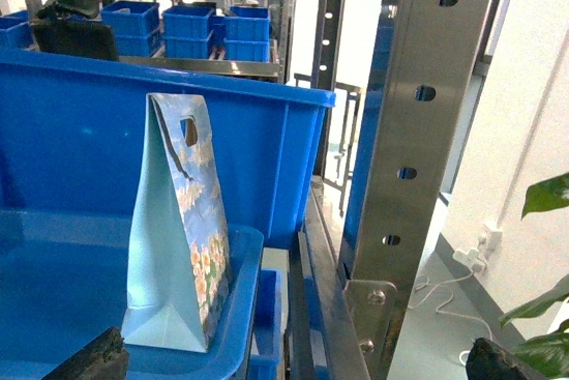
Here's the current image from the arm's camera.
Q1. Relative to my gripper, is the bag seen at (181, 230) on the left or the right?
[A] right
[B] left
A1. B

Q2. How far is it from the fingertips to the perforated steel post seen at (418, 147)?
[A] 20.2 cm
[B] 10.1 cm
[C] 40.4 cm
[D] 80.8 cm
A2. A

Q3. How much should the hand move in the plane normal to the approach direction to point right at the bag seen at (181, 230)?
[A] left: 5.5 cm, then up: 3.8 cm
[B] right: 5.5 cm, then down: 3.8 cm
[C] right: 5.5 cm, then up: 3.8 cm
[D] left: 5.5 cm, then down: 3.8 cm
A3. D

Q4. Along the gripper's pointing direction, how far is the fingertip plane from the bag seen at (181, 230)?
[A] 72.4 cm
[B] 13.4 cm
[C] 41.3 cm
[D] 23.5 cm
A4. B

